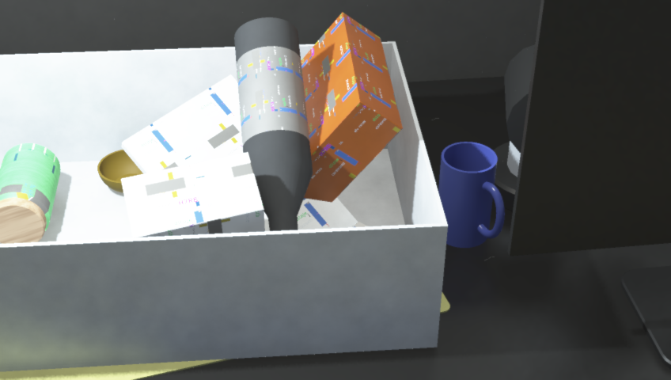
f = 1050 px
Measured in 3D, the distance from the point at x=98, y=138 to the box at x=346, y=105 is 0.4 m.
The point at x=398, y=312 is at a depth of 1.1 m.
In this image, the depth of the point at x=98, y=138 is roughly 1.4 m.
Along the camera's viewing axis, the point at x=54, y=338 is 1.1 m out.
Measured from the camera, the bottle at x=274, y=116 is 1.2 m away.
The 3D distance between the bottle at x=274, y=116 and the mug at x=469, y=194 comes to 0.3 m.
